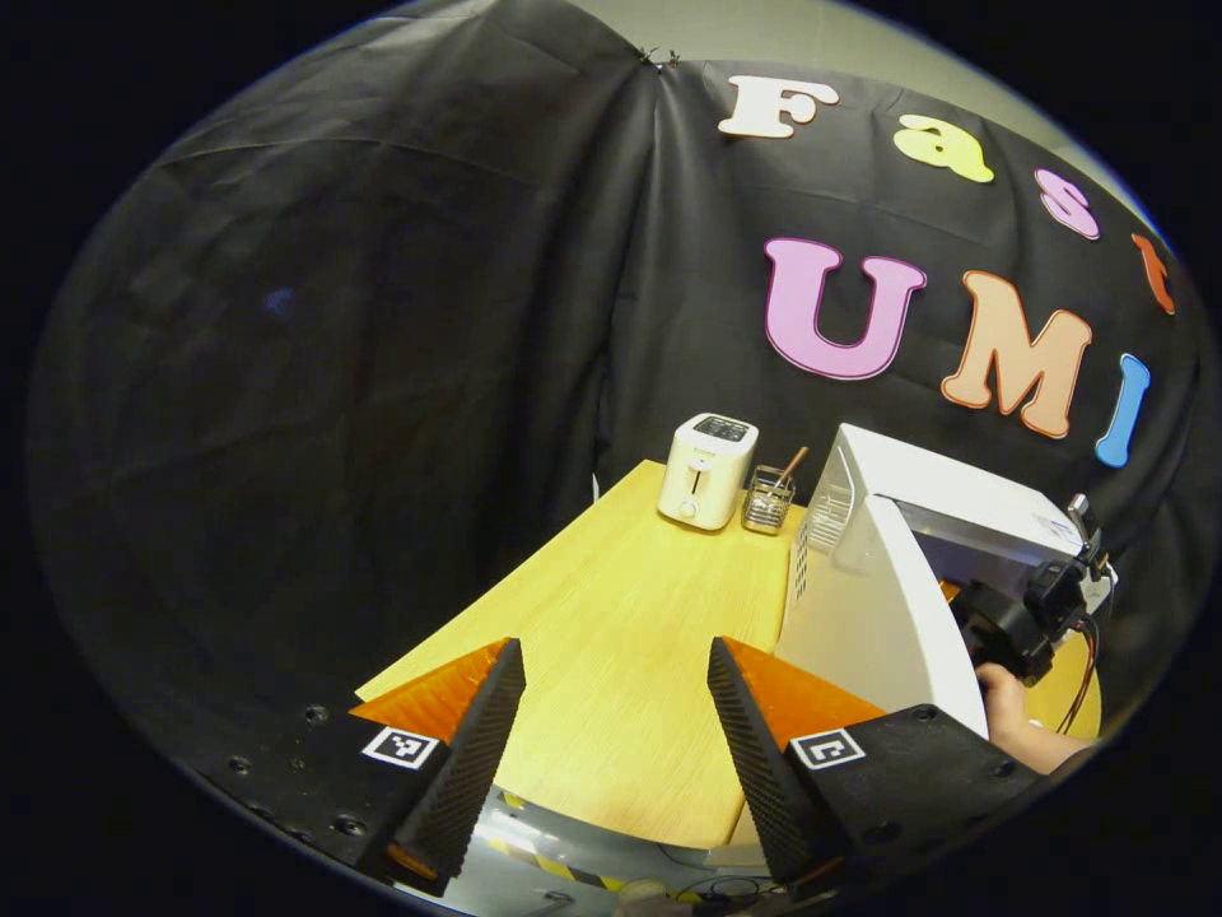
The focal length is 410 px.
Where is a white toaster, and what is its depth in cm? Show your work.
Pixel: (714, 441)
Opposite edges: (668, 459), (743, 481)
Apparent size = √((743 - 668)² + (481 - 459)²) = 78 px
Actual size ≈ 12.5 cm
Distance = focal length × actual size / apparent size = 410 × 12.5 / 78 = 65.7 cm
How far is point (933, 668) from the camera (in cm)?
12.7
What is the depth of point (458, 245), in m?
0.45
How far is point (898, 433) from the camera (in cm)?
67.3
